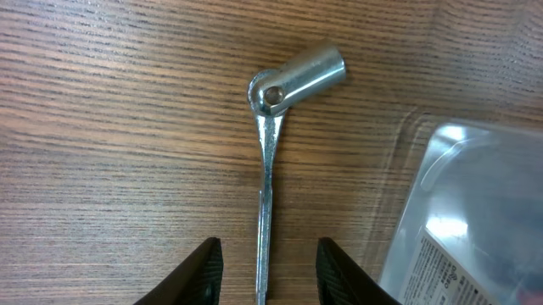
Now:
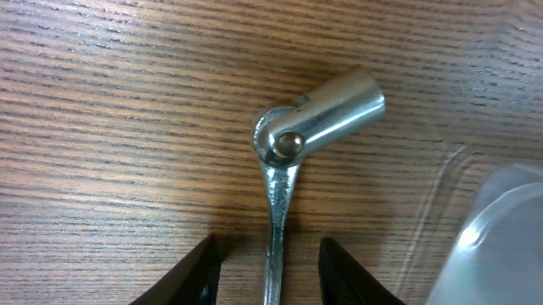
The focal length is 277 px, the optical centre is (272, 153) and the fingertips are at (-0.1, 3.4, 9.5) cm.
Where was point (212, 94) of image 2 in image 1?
[216, 63]
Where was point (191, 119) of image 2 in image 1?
[200, 83]
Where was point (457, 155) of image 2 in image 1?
[411, 115]
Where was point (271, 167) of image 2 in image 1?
[261, 116]
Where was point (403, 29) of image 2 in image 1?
[361, 13]
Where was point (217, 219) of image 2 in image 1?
[220, 167]
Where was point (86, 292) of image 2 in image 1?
[113, 230]
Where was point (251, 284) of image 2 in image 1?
[248, 225]
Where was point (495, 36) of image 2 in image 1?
[432, 18]
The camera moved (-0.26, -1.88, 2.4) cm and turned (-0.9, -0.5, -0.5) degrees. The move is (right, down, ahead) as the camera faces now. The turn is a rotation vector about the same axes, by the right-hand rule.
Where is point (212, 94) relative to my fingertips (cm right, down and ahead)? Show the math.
In image 1: (216, 63)
Lens distortion: small
With the camera's turn undone = (216, 63) rotated by (0.9, 0.5, 0.5) degrees = (219, 58)
Disparity in y = 58 - 94 = -36 px
Pixels from centre = 58 - 153 = -95 px
Depth = (focal length * move down - pixels from centre * move ahead) / disparity = (277 * (-1.88) - (-95) * 2.4) / (-36) = (-520.76 - (-228)) / (-36) = -292.76 / (-36) = 8.1 cm
Right of the camera = (x - centre x) * depth / focal length = (212 - 272) * 8.1 / 277 = -1.8 cm
Down from the camera = (y - centre y) * depth / focal length = (94 - 153) * 8.1 / 277 = -1.7 cm
From the fingertips = (right, down, depth) - fingertips = (-1.8, -1.7, 8.1) - (-0.1, 3.4, 9.5) = (-1.7, -5.1, -1.4) cm
Would closing now pinch that exact spot? no
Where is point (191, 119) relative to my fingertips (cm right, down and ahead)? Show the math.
In image 1: (200, 83)
Lens distortion: small
With the camera's turn undone = (200, 83) rotated by (0.9, 0.5, 0.5) degrees = (203, 78)
Disparity in y = 78 - 119 = -41 px
Pixels from centre = 78 - 153 = -75 px
Depth = (focal length * move down - pixels from centre * move ahead) / disparity = (277 * (-1.88) - (-75) * 2.4) / (-41) = (-520.76 - (-180)) / (-41) = -340.76 / (-41) = 8.3 cm
Right of the camera = (x - centre x) * depth / focal length = (191 - 272) * 8.3 / 277 = -2.4 cm
Down from the camera = (y - centre y) * depth / focal length = (119 - 153) * 8.3 / 277 = -1.0 cm
From the fingertips = (right, down, depth) - fingertips = (-2.4, -1.0, 8.3) - (-0.1, 3.4, 9.5) = (-2.3, -4.4, -1.2) cm
Would closing now pinch that exact spot? no
